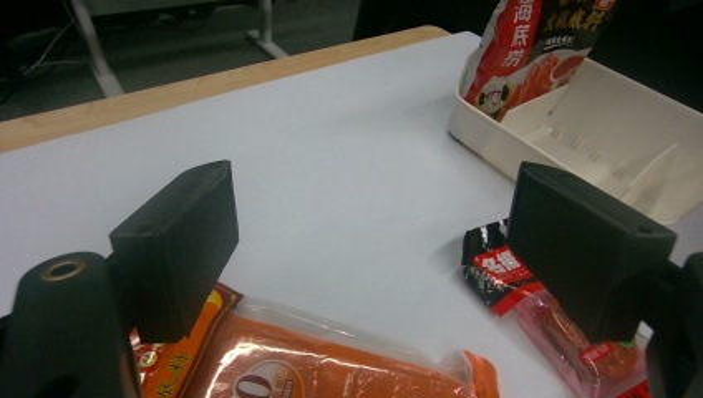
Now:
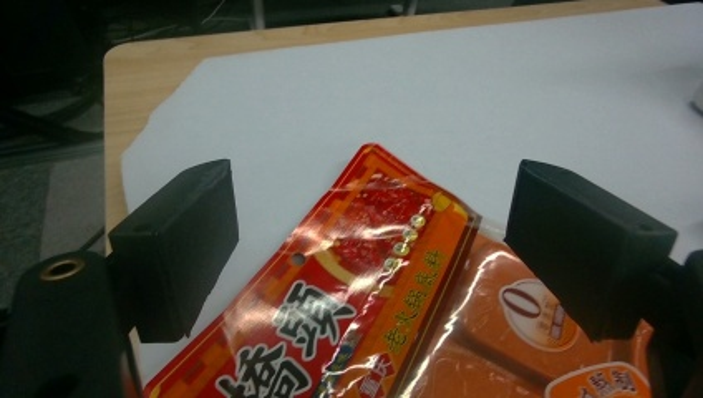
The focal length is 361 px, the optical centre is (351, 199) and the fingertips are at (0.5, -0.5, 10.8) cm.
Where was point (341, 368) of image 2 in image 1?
out of view
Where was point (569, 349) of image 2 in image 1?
out of view
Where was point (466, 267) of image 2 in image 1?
[207, 364]
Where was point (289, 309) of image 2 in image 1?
out of view
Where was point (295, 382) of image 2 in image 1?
out of view
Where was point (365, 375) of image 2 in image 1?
out of view
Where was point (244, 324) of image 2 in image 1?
out of view
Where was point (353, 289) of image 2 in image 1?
out of view
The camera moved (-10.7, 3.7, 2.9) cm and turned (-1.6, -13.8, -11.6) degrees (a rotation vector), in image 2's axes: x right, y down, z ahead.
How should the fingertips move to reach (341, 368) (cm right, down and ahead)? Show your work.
Same point in image 1: out of view, so can't triangulate
Estimated depth ≈ 15.6 cm
Right of the camera = (x − centre x) × depth / focal length = (341 − 351) × 15.6 / 361 = -0.4 cm
Down from the camera = (y − centre y) × depth / focal length = (368 − 199) × 15.6 / 361 = 7.3 cm
Offset = (right, down, depth) − fingertips = (-0.4, 7.3, 15.6) − (0.5, -0.5, 10.8) = (-0.9, 7.8, 4.8) cm
Would closing now pinch that exact spot? no
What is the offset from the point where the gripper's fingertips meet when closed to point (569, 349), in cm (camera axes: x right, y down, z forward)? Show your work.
Same point in image 1: out of view, so can't triangulate
Estimated depth ≈ 16.3 cm
Right of the camera = (x − centre x) × depth / focal length = (569 − 351) × 16.3 / 361 = 9.8 cm
Down from the camera = (y − centre y) × depth / focal length = (349 − 199) × 16.3 / 361 = 6.8 cm
Offset = (right, down, depth) − fingertips = (9.8, 6.8, 16.3) − (0.5, -0.5, 10.8) = (9.3, 7.3, 5.5) cm
Would closing now pinch that exact spot? no
